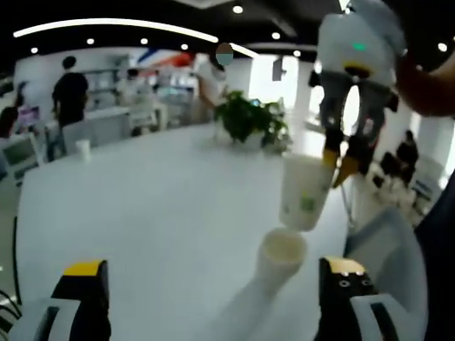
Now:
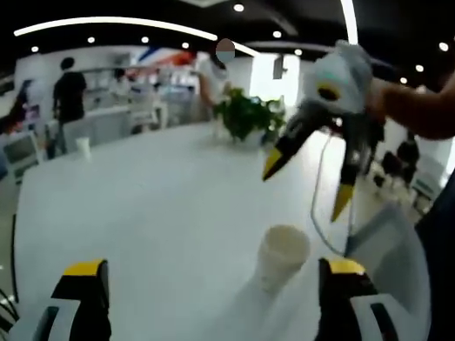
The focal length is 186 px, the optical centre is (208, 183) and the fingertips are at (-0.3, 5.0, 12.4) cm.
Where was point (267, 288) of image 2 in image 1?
[265, 290]
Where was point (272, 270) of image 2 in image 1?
[270, 273]
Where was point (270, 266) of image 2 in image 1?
[268, 269]
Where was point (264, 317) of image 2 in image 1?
[262, 319]
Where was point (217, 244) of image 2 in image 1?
[216, 247]
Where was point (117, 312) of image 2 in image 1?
[117, 313]
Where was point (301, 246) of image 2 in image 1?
[298, 250]
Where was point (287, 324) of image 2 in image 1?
[286, 324]
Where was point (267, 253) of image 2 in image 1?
[265, 257]
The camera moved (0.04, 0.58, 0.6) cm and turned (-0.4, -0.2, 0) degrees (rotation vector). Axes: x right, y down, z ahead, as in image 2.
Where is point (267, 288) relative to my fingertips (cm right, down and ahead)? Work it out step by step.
Match in image 1: (265, 290)
Lens distortion: too large to triangulate
Depth by eye ≈ 25.8 cm
Right of the camera ≈ 9.7 cm
Down from the camera ≈ 17.3 cm
Offset = (right, down, depth) - fingertips = (9.7, 17.3, 25.8) - (-0.3, 5.0, 12.4) = (10.0, 12.3, 13.4) cm
Would the fingertips close on that exact spot? no
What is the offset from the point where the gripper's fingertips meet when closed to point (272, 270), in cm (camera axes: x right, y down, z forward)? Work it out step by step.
Match in image 1: (270, 273)
Lens distortion: too large to triangulate
Depth by eye ≈ 22.4 cm
Right of the camera ≈ 8.9 cm
Down from the camera ≈ 11.9 cm
Offset = (right, down, depth) - fingertips = (8.9, 11.9, 22.4) - (-0.3, 5.0, 12.4) = (9.2, 6.9, 10.0) cm
Would the fingertips close on that exact spot? no
